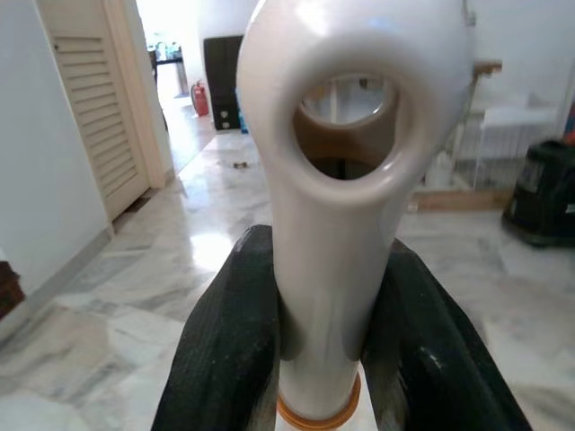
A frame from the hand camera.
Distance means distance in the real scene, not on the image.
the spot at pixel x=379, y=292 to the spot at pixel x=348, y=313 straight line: 1cm
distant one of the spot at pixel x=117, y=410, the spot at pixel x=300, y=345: the spot at pixel x=117, y=410
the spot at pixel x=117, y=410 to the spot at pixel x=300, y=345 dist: 107cm
